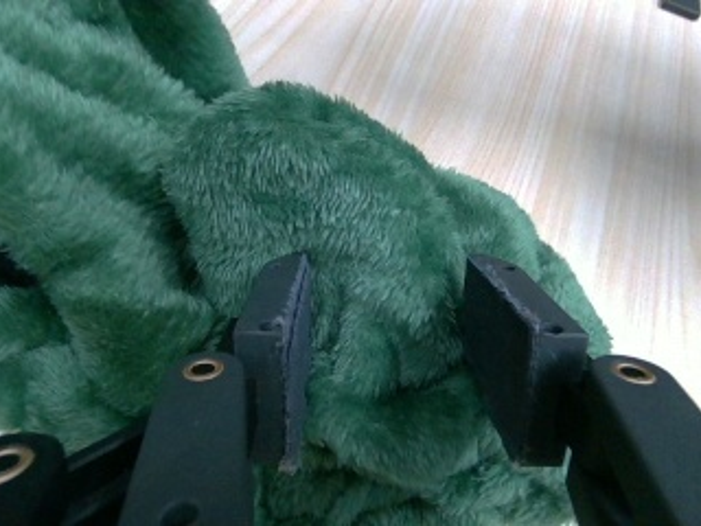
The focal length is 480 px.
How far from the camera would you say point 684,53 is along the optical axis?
245mm

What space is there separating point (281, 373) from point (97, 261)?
53 mm

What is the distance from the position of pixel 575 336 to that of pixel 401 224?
0.038m

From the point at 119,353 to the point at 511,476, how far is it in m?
0.083

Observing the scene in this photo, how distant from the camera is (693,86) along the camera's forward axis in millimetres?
234

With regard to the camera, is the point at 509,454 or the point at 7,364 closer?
the point at 509,454

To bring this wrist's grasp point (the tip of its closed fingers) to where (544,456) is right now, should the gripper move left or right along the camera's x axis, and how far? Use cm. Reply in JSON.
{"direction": "right", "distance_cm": 2.2}

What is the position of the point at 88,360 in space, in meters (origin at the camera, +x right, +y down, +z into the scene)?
(-0.057, 0.021, 0.102)

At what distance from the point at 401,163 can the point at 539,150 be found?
121 millimetres

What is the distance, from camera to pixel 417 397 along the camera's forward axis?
0.091 metres

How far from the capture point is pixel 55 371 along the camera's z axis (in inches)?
4.11

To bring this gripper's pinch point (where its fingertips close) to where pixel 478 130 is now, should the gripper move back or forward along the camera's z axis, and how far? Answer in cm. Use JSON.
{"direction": "forward", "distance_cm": 7.9}

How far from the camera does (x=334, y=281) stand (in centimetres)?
9.4

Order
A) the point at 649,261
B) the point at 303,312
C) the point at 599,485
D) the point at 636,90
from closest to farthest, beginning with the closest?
the point at 599,485
the point at 303,312
the point at 649,261
the point at 636,90

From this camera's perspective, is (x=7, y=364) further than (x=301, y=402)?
Yes

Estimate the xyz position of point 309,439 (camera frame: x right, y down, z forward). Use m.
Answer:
(-0.007, 0.032, 0.087)

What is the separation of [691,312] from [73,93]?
201 mm

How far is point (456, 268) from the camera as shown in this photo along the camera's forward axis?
0.330 feet

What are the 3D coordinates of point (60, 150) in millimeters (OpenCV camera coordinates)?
(-60, -23, 96)

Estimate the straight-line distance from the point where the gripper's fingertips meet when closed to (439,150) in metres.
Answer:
0.090

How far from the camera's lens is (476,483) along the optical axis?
0.090 metres

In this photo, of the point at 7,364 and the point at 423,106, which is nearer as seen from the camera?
the point at 7,364

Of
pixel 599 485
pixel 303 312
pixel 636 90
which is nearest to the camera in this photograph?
pixel 599 485

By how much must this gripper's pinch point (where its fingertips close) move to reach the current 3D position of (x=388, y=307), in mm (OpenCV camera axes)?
(-1, 1, -22)

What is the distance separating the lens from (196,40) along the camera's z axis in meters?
0.133

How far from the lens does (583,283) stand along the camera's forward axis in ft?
0.547

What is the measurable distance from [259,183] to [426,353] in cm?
4.6
